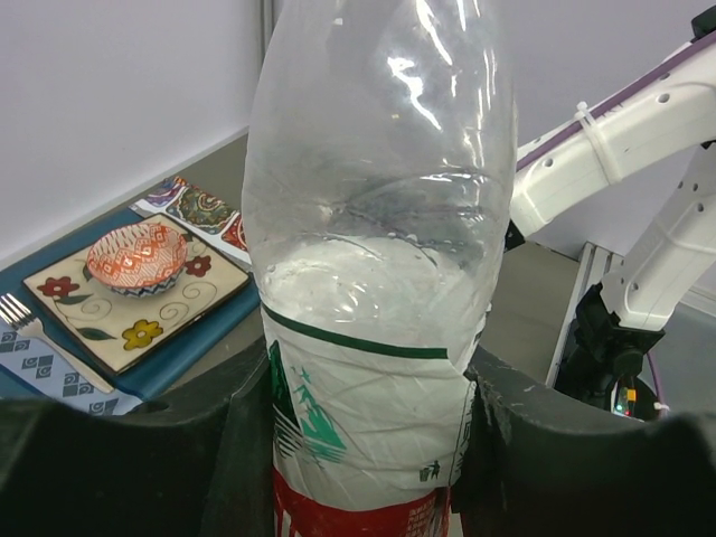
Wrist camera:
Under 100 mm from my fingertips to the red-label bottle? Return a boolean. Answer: true
